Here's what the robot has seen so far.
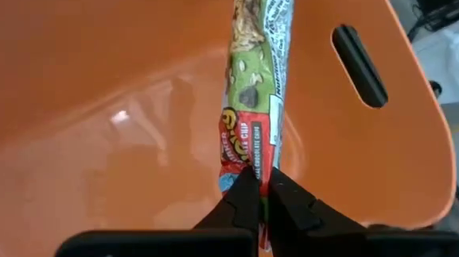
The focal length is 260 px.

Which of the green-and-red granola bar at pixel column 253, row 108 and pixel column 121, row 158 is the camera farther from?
Pixel column 121, row 158
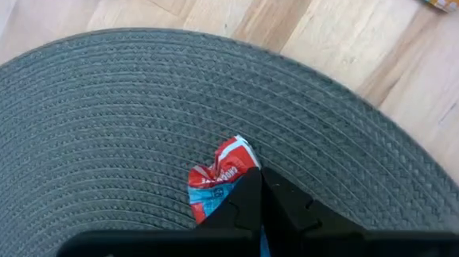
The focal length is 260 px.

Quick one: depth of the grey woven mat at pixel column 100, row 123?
133 mm
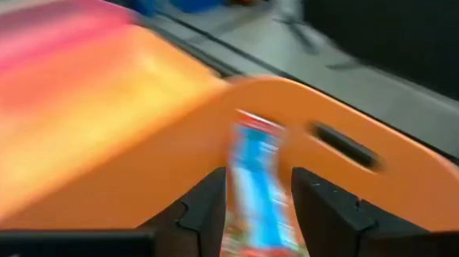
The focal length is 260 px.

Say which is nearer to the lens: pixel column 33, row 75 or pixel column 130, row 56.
Pixel column 33, row 75
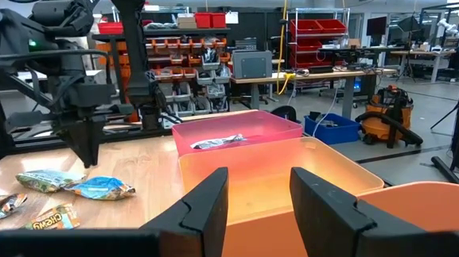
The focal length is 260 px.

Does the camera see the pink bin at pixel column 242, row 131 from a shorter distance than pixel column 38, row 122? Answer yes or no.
No
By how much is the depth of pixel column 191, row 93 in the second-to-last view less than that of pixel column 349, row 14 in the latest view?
4476 mm
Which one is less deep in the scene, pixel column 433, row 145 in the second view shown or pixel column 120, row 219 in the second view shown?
Pixel column 433, row 145 in the second view shown
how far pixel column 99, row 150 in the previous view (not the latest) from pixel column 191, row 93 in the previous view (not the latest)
143 mm
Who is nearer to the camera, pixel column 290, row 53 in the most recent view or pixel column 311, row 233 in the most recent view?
Pixel column 311, row 233 in the most recent view
